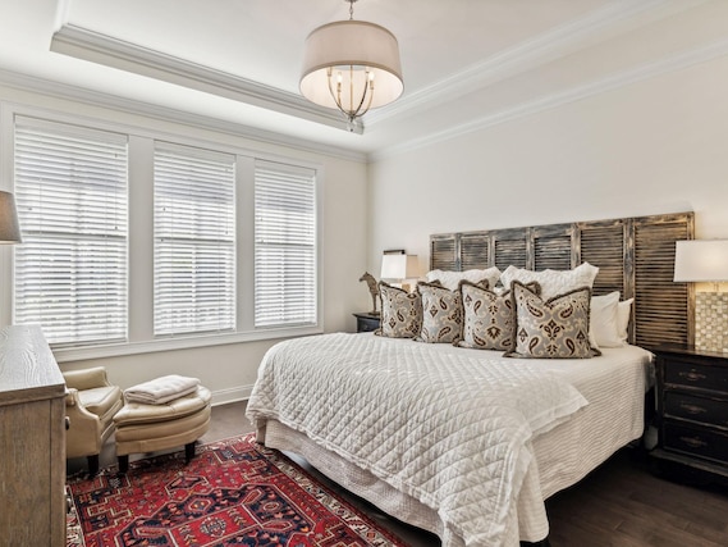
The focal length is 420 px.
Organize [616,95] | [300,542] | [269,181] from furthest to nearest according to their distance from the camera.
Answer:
[269,181]
[616,95]
[300,542]

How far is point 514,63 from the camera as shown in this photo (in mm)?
3080

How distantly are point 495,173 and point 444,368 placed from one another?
242 cm

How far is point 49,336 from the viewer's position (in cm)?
324

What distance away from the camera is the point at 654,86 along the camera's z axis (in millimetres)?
3086

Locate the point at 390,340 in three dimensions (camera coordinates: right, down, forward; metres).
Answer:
(0.21, 0.53, 3.34)

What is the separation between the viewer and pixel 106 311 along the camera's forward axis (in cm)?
350

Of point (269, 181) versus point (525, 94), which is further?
point (269, 181)

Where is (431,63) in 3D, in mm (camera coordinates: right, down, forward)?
(513, -1592, 3216)

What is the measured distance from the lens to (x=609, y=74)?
10.5 feet

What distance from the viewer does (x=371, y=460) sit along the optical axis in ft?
6.91

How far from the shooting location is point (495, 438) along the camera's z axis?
1.65 meters

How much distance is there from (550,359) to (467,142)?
8.12 ft

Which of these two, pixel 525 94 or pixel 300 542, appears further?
pixel 525 94

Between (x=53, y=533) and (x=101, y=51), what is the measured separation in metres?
3.05

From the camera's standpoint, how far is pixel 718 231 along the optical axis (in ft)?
9.23

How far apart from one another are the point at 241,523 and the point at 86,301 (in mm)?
2331

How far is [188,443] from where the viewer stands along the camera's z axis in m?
2.76

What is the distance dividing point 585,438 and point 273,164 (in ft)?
12.3

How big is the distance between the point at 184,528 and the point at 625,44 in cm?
383

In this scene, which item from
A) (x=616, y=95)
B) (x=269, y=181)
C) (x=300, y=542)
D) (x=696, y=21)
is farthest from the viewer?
(x=269, y=181)

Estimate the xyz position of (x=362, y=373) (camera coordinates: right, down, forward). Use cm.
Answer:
(-1, 54, 230)

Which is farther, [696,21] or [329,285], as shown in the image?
[329,285]
